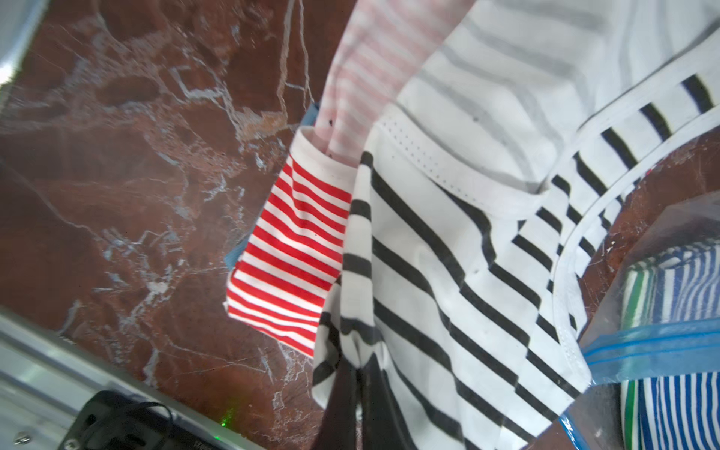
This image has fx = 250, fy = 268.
Q1. If I'm looking through this camera, how far away is the spot at pixel 450,26? No need to be exact.
A1. Roughly 12cm.

Q2. depth of the spot at pixel 308,363
No need to be exact.
A2. The camera is 20cm from the spot at pixel 308,363.

Q3. Camera-to-spot at pixel 146,63 range? No need to be exact.
A3. 16cm or so.

Q4. Camera distance of the spot at pixel 367,375? No need to be exact.
A4. It's about 8cm away.

Q5. Depth to the spot at pixel 75,36, please. No need to be exact.
A5. Somewhere near 15cm.

